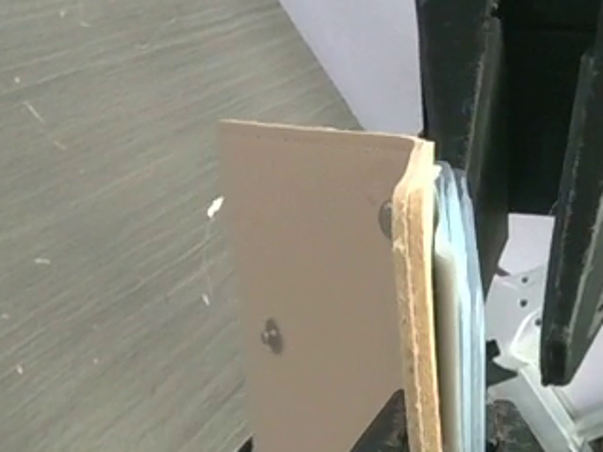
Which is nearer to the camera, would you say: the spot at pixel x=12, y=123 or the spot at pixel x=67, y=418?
the spot at pixel x=67, y=418
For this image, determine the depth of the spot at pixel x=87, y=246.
57.8 cm
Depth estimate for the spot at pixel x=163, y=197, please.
65.1 cm
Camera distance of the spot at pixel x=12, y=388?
49.3 cm
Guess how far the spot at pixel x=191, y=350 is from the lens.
59.7 cm
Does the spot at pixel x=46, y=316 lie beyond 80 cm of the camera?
no
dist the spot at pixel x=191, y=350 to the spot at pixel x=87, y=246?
9.8 cm
